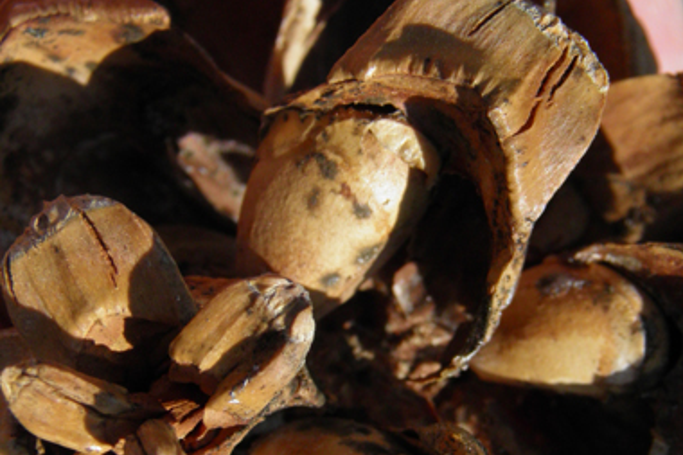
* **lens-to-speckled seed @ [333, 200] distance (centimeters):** 7.5
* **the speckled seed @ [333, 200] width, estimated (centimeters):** 1.0
